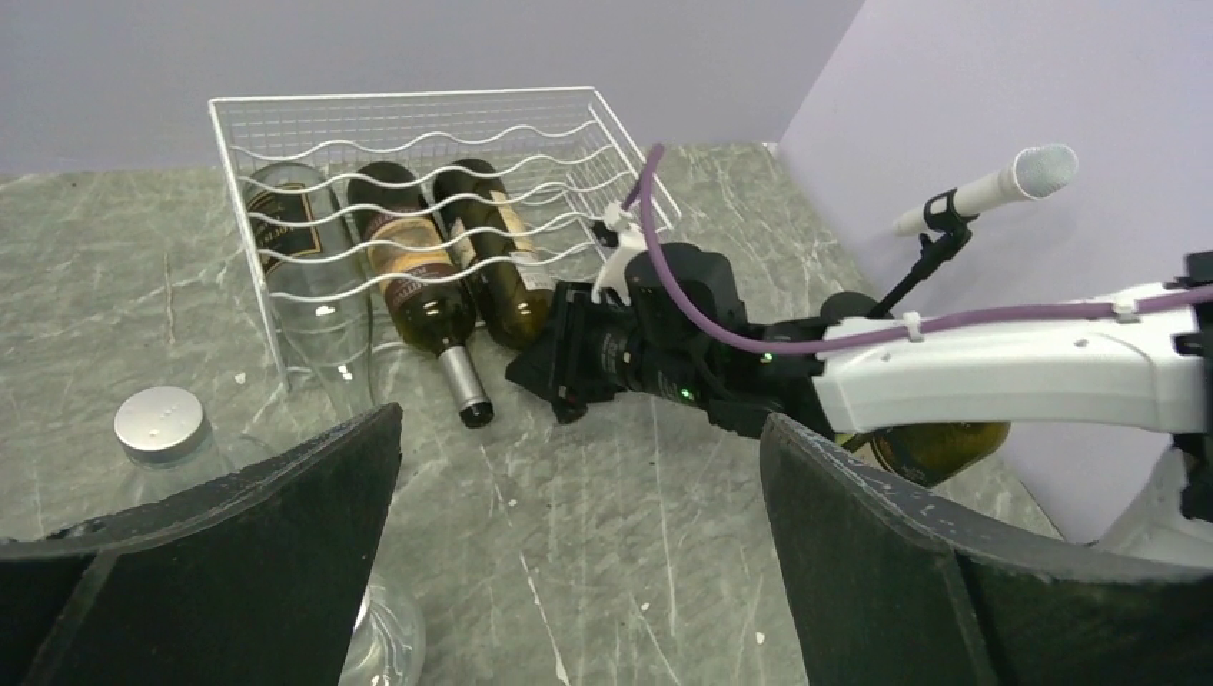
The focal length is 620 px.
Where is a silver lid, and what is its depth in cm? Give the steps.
Position in the image: (162, 423)
Edges: (148, 389), (176, 463)
Span in the image = sqrt((176 - 148)^2 + (463 - 389)^2) = 79 px
Real span: about 3.5 cm
Distance = focal length * real span / span in the image = 620 * 3.5 / 79 = 27.5 cm
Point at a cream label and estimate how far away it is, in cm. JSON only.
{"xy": [406, 237], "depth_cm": 57.1}
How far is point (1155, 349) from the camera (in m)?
0.280
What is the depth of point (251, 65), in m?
0.590
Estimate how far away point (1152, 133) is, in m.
0.603
